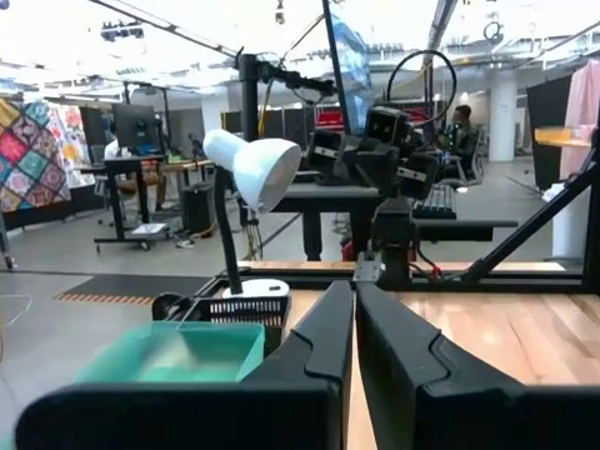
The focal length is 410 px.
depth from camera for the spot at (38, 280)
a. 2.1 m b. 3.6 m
b.
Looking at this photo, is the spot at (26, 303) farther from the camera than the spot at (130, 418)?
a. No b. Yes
b.
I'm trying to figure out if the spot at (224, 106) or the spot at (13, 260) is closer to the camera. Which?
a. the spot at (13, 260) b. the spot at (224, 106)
a.
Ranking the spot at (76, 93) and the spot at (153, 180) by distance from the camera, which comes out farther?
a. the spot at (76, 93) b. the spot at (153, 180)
a.
